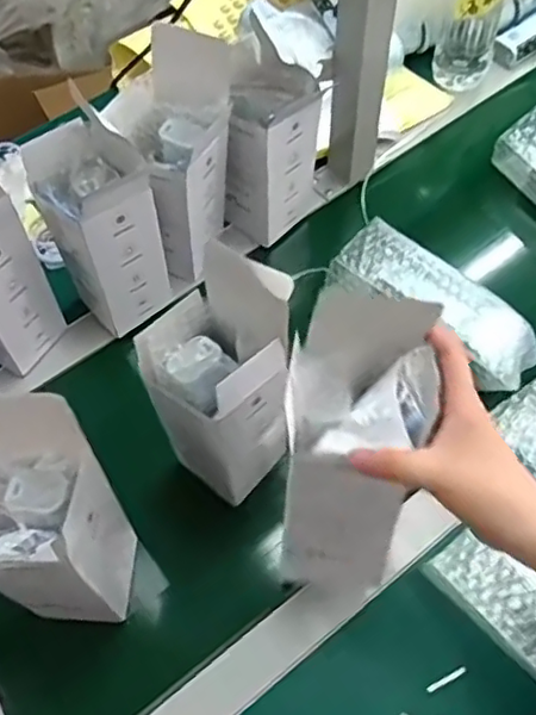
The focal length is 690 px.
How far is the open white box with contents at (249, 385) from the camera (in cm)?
51.3
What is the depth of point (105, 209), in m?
0.596
